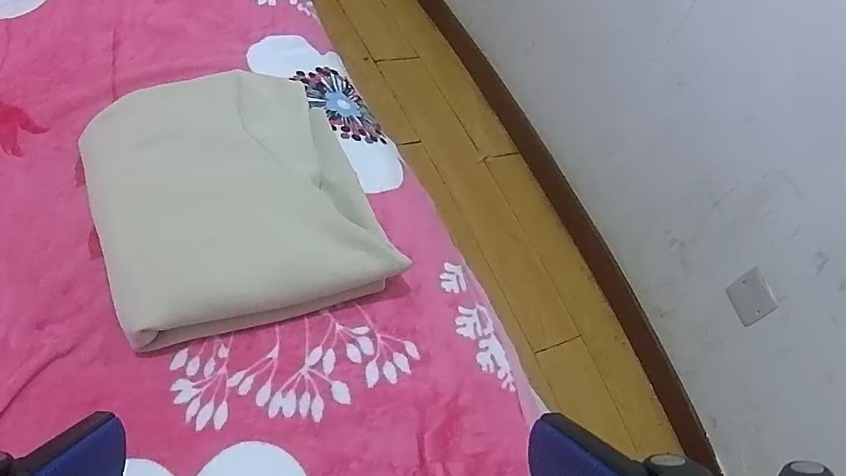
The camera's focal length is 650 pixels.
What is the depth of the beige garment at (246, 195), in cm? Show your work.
Real size ≈ 21.0 cm
Edge pixels: (98, 232), (353, 170)
Size in the image = √((353 - 98)² + (232 - 170)²) = 262 px
Depth = focal length · real size / size in the image = 650 · 21.0 / 262 = 52.1 cm
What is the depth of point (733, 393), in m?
0.798
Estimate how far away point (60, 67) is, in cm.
58.1
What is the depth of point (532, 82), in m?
1.021
